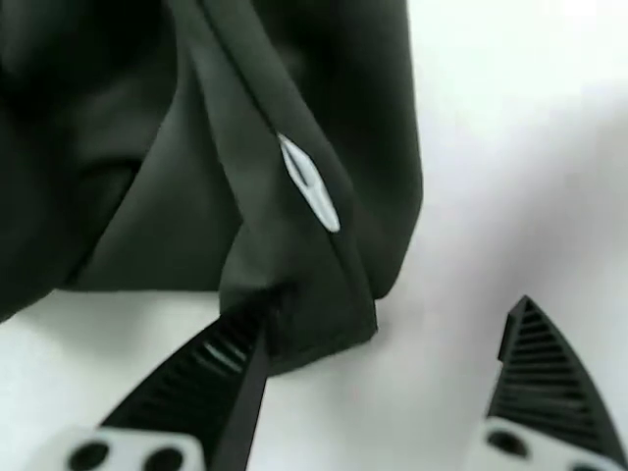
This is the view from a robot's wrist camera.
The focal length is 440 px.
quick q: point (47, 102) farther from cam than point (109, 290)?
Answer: No.
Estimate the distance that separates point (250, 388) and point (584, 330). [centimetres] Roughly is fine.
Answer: 13
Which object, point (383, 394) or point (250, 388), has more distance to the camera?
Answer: point (383, 394)
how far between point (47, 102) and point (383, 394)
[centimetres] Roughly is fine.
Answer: 16
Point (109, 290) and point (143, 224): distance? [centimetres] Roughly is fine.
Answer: 3
